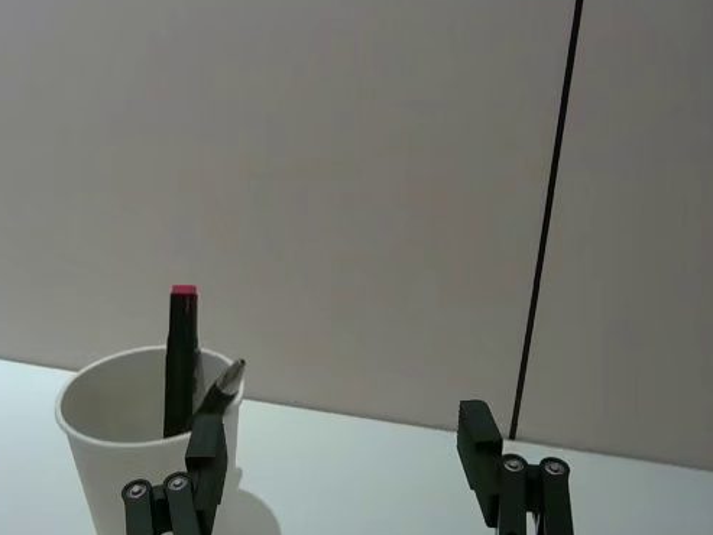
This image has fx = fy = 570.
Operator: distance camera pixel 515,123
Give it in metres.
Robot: About 0.34 m.
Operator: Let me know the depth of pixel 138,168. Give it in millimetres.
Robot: About 403 mm.
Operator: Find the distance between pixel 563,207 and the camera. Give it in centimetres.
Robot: About 36 cm.
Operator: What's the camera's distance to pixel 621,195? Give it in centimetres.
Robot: About 35 cm.
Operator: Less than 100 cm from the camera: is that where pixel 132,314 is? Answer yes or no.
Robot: Yes.
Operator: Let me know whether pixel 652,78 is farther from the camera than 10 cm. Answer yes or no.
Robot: Yes.
